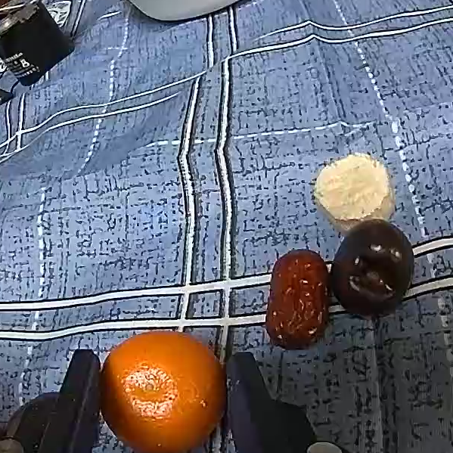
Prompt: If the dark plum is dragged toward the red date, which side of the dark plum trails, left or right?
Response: right

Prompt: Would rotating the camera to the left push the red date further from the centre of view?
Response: yes

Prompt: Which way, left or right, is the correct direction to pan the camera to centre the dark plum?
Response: right

